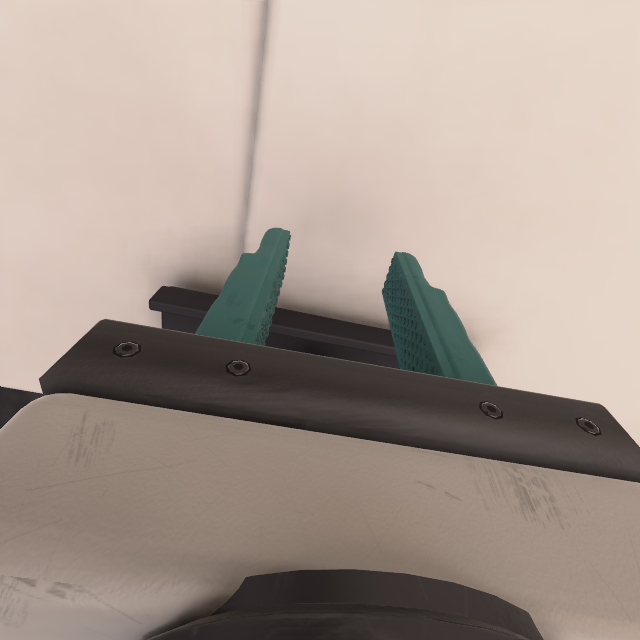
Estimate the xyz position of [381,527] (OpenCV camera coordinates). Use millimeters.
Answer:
(8, 27, 48)

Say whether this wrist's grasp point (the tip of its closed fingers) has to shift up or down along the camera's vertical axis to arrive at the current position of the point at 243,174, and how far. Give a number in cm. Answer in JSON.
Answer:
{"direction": "up", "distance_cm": 6.0}

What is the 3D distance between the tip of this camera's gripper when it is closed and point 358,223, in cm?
5.1

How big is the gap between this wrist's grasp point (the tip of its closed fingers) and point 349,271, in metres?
0.057

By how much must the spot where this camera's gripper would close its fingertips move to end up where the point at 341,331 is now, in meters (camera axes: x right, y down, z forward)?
(0.005, 0.036, 0.055)

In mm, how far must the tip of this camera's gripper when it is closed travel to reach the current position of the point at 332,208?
52

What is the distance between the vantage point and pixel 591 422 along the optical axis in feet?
0.246

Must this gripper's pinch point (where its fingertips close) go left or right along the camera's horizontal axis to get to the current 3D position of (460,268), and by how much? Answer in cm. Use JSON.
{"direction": "right", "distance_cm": 8.1}

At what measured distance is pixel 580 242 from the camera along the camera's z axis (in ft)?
0.729

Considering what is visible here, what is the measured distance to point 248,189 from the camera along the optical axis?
0.746 ft

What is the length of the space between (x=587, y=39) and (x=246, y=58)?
166mm

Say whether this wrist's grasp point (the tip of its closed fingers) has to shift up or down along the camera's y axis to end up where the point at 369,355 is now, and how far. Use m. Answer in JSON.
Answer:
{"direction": "down", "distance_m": 0.054}

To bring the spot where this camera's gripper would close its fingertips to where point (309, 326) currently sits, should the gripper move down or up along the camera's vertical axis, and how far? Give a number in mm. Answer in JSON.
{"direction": "down", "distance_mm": 33}

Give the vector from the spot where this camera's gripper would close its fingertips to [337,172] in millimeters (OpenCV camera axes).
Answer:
(1, -55, 25)

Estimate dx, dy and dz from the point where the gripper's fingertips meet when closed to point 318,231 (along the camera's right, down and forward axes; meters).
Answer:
(-0.010, -0.026, 0.043)

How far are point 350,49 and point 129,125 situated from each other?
0.131 metres

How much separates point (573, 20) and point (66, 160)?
10.98 inches

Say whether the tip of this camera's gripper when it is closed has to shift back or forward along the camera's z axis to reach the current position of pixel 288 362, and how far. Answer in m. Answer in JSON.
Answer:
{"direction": "back", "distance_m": 0.110}

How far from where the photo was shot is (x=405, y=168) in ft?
0.673

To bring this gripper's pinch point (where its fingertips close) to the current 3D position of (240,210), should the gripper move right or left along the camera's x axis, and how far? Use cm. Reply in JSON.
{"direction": "left", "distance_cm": 6.0}
